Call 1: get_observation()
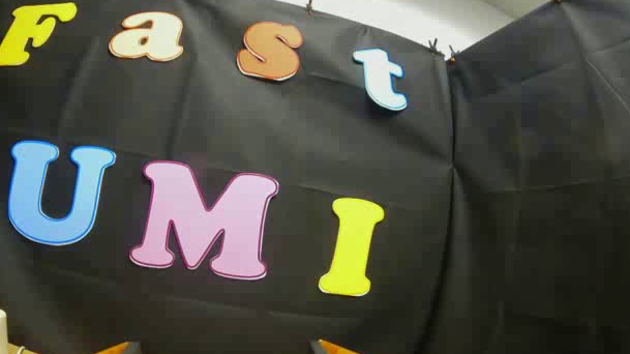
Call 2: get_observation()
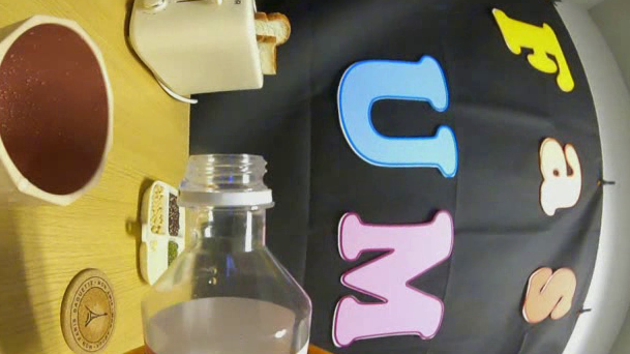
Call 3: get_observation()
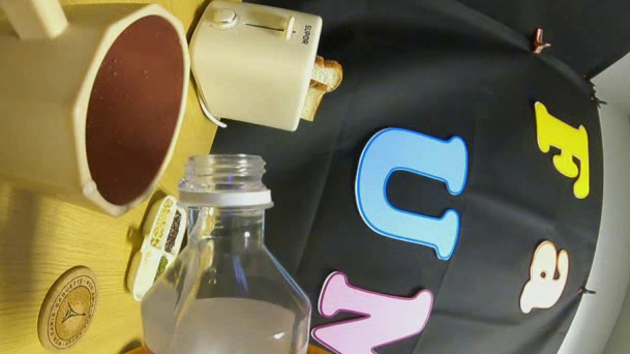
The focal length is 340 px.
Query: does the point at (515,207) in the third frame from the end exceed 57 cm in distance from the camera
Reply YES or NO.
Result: YES.
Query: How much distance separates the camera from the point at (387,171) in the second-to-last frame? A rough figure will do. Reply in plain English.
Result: Looking through the camera, the point at (387,171) in the second-to-last frame is about 77 cm away.
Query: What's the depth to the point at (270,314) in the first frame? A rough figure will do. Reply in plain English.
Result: The point at (270,314) in the first frame has a depth from the camera of 77 cm.
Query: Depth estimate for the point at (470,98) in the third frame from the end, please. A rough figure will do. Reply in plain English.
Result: From the look of it, the point at (470,98) in the third frame from the end is 108 cm from the camera.
